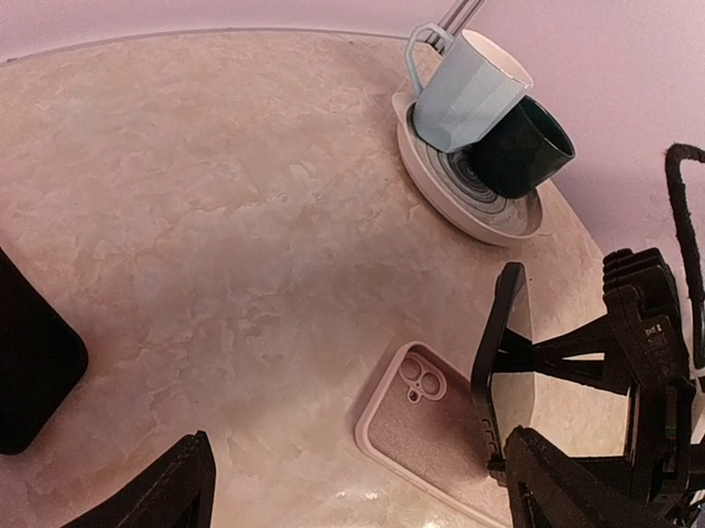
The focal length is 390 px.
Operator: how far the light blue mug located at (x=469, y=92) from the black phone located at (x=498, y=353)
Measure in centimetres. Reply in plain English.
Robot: The distance of the light blue mug located at (x=469, y=92) from the black phone located at (x=498, y=353) is about 24.7 cm.
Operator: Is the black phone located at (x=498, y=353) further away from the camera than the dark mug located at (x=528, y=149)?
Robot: no
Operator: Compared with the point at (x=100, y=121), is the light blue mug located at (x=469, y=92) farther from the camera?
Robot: yes
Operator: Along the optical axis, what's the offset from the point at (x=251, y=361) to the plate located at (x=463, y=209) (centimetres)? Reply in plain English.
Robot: The extra depth of the plate located at (x=463, y=209) over the point at (x=251, y=361) is 11.0 cm.
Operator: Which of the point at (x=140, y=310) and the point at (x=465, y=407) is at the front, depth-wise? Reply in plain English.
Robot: Of the point at (x=140, y=310) and the point at (x=465, y=407), nearest the camera position is the point at (x=140, y=310).
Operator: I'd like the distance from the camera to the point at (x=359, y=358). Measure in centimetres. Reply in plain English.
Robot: From where the picture was taken, the point at (x=359, y=358) is about 23.4 cm away.
